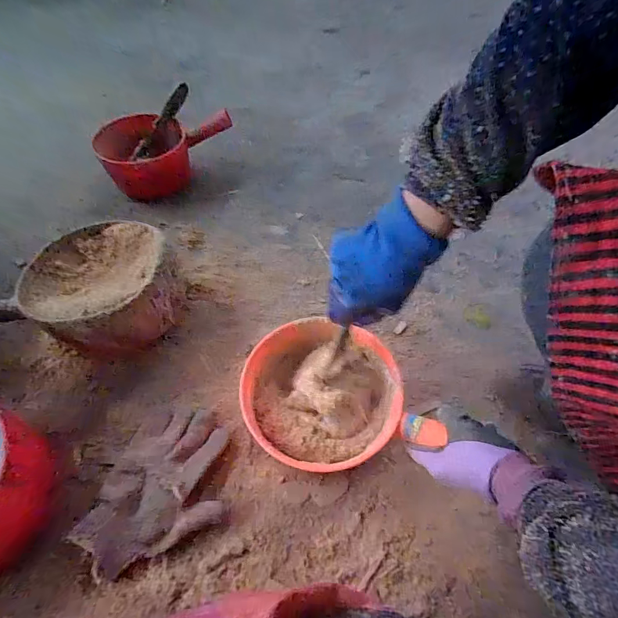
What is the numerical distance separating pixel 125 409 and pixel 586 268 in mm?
555

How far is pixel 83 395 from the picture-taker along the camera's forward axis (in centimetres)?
53.2

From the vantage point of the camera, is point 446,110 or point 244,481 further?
point 244,481

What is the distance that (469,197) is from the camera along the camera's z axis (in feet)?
0.906

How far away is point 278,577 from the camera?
402 millimetres

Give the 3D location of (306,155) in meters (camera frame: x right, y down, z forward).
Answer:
(-0.005, -0.381, 0.902)

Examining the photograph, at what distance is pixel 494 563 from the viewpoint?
0.408m

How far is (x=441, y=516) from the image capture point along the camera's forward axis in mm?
437

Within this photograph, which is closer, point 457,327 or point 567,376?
point 567,376

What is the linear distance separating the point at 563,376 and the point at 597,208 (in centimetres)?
10.5

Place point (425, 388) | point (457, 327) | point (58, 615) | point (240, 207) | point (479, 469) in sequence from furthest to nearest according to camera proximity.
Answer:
point (240, 207)
point (457, 327)
point (425, 388)
point (58, 615)
point (479, 469)

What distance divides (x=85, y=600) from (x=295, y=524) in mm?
244

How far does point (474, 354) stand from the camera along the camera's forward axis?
0.569 metres

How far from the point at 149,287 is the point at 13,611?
39.3 cm

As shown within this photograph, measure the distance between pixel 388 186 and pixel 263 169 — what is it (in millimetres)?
293

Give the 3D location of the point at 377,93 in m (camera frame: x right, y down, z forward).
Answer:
(0.208, -0.654, 1.104)

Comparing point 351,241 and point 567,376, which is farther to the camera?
point 351,241

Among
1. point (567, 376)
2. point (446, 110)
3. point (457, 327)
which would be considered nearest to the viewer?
point (567, 376)

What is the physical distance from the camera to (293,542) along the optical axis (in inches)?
16.72

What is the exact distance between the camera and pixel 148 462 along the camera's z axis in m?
0.461

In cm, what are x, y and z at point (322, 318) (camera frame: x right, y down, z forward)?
(1.8, 1.3, 48.4)

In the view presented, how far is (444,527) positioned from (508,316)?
14.02 inches

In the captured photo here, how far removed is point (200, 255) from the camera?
2.260ft
